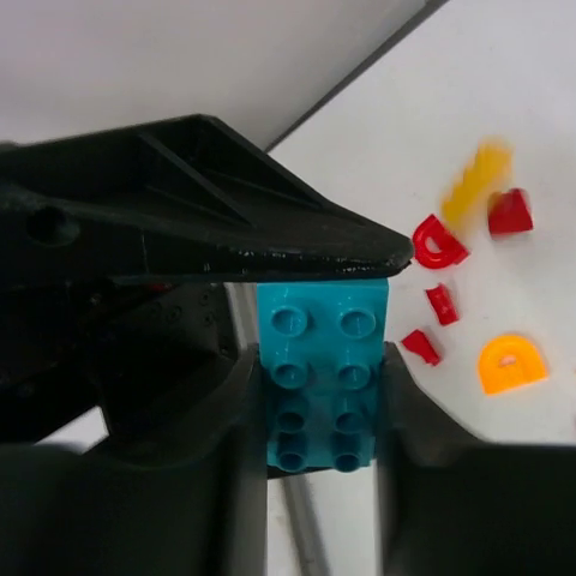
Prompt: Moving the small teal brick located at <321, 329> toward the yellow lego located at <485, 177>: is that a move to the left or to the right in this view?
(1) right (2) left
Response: (1) right

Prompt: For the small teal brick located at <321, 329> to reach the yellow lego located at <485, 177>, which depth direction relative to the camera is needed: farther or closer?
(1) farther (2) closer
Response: (1) farther

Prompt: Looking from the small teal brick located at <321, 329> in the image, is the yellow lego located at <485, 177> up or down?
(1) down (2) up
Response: (2) up

